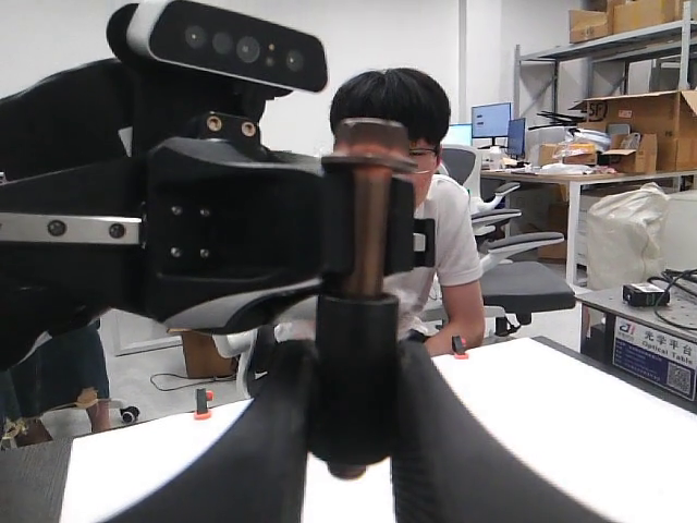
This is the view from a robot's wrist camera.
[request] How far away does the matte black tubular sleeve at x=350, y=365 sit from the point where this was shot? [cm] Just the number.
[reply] 10.4
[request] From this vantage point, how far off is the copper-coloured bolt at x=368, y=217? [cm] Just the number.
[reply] 10.6
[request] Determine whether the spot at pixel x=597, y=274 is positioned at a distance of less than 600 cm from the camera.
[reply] yes
